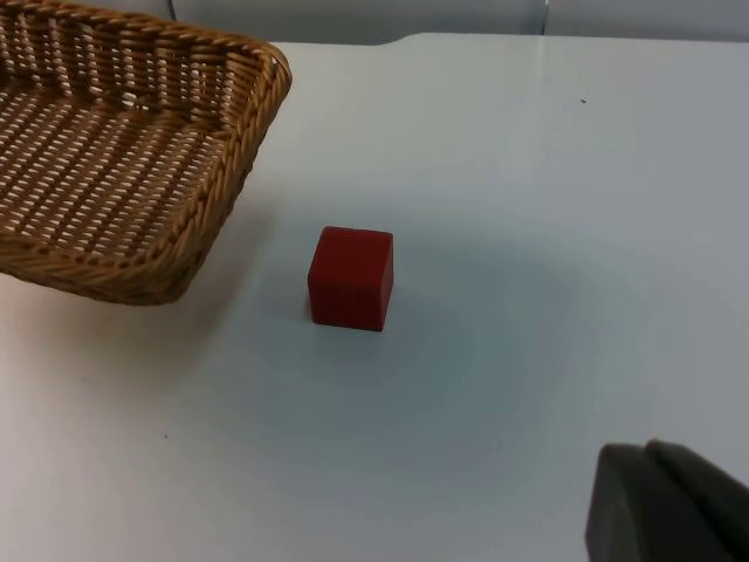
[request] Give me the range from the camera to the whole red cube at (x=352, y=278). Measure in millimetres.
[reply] around 460 millimetres
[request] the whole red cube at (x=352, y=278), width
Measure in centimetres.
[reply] around 6.0 centimetres
